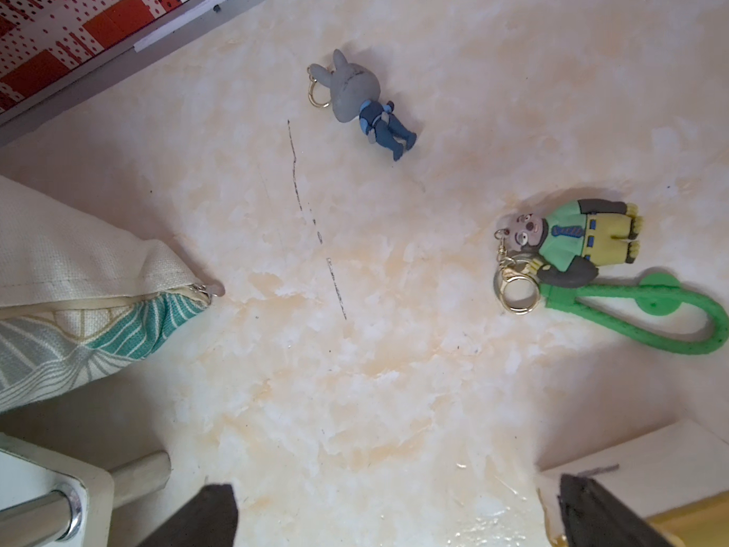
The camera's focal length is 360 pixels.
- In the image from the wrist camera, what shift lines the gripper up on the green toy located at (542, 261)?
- 0.082 m right; 0.019 m up
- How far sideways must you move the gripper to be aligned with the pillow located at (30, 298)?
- 0.201 m left
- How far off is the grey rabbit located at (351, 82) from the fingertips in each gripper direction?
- 0.030 m left; 0.106 m up; 0.195 m forward
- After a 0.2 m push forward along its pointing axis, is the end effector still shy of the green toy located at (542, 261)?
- No
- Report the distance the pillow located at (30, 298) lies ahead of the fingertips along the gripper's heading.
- ~0.111 m
